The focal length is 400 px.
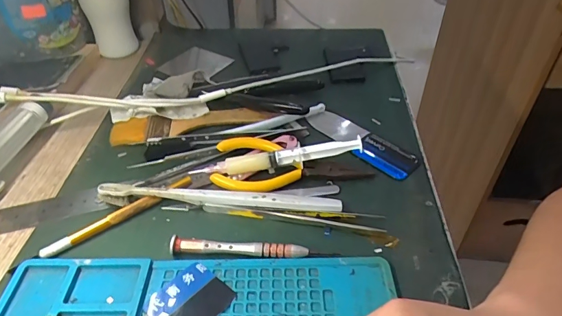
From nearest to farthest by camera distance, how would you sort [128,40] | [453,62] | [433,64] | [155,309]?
1. [155,309]
2. [128,40]
3. [453,62]
4. [433,64]

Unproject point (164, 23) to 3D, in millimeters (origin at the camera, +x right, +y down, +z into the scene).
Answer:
(-154, -178, 527)

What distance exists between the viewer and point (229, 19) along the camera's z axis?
3.808 feet

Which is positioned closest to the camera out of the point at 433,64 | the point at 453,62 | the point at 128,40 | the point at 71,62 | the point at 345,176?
the point at 345,176

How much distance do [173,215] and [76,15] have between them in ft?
0.969

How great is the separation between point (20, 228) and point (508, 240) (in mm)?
1117

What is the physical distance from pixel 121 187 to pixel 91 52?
260mm

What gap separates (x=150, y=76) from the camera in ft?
1.445

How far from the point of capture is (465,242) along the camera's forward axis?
106.5 centimetres

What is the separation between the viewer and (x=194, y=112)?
390mm

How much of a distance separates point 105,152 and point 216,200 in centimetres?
12.8

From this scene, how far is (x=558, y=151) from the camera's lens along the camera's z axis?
1.186 m

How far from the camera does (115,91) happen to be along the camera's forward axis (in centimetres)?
43.7

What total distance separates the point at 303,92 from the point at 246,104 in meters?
0.062

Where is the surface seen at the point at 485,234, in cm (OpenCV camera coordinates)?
(53.4, 20.0, 103.8)

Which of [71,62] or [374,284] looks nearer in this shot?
[374,284]

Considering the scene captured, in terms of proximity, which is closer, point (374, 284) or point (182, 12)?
point (374, 284)

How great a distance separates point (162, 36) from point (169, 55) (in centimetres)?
3.4

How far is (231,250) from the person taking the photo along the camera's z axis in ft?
0.888

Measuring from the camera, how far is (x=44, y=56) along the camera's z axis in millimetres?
442

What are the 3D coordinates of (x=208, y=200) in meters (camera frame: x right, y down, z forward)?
(-0.055, 0.032, 0.300)

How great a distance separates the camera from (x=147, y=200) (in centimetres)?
30.4

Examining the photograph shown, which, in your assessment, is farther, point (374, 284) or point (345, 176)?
point (345, 176)
